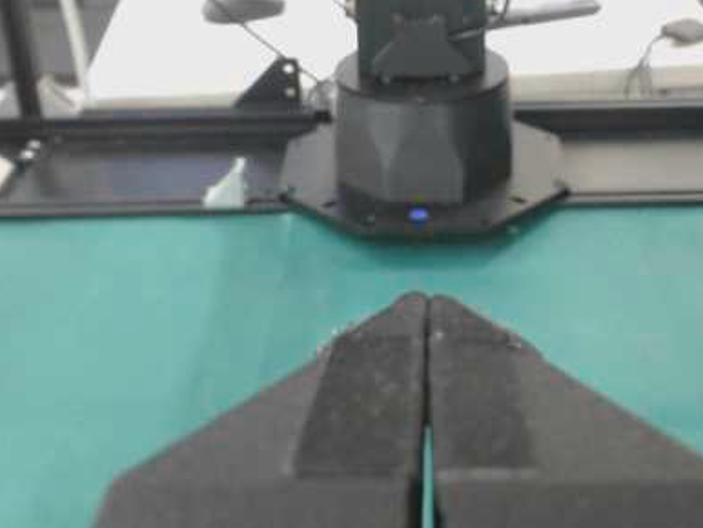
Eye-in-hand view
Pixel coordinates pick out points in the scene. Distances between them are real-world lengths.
The distance from the spot at pixel (239, 443) to the spot at pixel (627, 299) is 64 centimetres.
The spot at pixel (407, 445) and the spot at pixel (252, 22) differ in depth, and the closer of them is the spot at pixel (407, 445).
From the viewpoint of this photo, the spot at pixel (239, 443) is 10 centimetres away.
Straight-line distance, the spot at pixel (252, 22) to the spot at pixel (394, 173): 50 centimetres.
